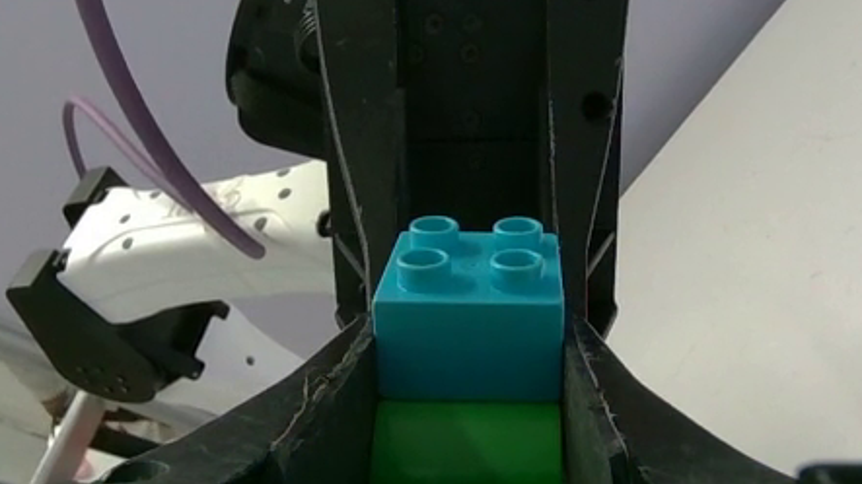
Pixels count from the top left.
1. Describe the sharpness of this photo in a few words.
Slightly soft, but mostly clear
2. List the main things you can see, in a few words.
Blue brick, green block, black gripper, white robot arm, purple cable
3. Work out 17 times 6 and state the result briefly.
It's 102
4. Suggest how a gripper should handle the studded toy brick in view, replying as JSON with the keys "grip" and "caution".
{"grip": "Hold it by two opposite flat sides, keeping the studs facing up", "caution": "Squeeze just firmly enough that it doesn't slip or tilt"}
